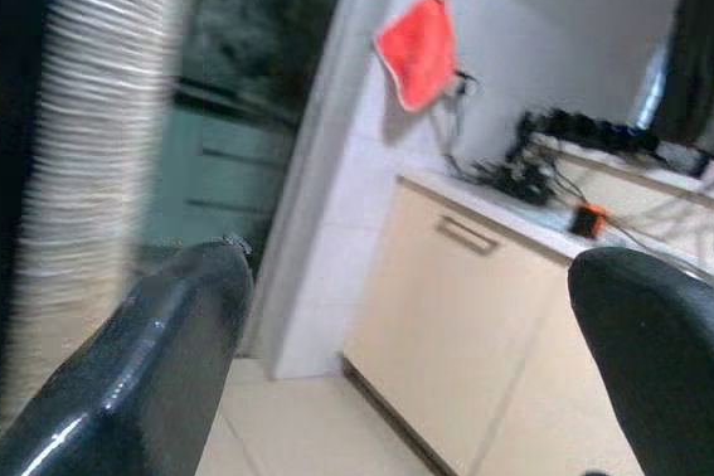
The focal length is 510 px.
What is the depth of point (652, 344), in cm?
7.6
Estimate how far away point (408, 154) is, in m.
1.319
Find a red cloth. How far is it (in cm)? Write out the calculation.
Position in the image: (416, 45)
Edges: (405, 13), (439, 92)
Span in the image = √((439 − 405)² + (92 − 13)²) = 86 px
Actual span ≈ 19.5 cm
Distance = focal length × actual span ÷ span in the image = 510 × 19.5 ÷ 86 = 115.6 cm
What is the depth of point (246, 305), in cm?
9.8
